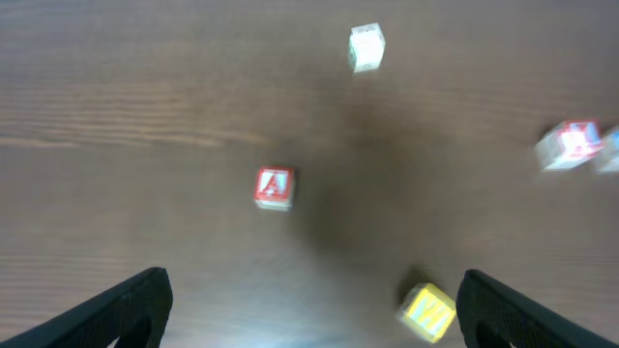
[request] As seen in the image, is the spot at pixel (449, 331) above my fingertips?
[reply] No.
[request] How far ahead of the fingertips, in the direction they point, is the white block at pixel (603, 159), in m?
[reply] 0.21 m.
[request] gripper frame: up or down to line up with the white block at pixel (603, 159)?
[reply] Down.
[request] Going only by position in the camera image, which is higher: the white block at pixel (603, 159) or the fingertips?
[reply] The white block at pixel (603, 159).
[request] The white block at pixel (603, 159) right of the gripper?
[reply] Yes.
